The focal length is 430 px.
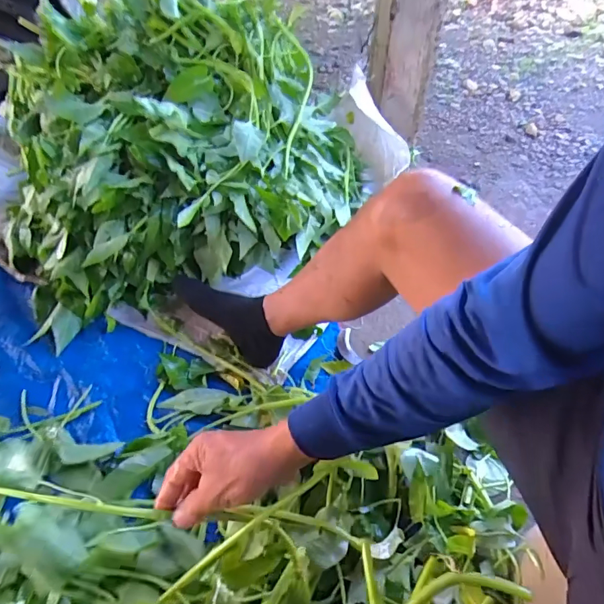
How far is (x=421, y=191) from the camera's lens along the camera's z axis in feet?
1.481

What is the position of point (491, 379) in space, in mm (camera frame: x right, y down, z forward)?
(158, 64, 348)

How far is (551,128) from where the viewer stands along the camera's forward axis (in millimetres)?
2088

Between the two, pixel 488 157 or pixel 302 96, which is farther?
pixel 488 157

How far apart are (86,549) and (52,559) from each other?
0.120ft

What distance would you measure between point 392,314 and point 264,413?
0.326m

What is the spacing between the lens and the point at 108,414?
749 millimetres

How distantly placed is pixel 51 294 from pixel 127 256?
9.31 inches

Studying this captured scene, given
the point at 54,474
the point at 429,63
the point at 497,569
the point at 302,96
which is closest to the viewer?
the point at 497,569

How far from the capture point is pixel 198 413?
0.740 m

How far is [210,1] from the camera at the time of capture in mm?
867

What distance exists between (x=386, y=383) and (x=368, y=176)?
0.876 metres

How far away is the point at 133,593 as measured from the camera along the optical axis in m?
0.574

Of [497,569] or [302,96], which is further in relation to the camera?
[302,96]

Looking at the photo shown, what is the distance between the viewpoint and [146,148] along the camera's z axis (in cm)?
78.8

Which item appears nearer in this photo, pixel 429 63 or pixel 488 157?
pixel 429 63

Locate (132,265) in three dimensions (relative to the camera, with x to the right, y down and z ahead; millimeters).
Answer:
(-326, -72, 846)

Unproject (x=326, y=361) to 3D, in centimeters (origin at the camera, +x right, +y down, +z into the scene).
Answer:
(4.7, 10.9, 80.5)

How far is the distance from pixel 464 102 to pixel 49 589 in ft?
8.500

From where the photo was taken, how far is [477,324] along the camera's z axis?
0.344m

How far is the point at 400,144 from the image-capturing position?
1.089 metres

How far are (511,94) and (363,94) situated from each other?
1.890 m

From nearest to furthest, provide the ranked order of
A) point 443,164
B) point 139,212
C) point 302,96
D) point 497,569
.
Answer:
point 497,569
point 139,212
point 302,96
point 443,164
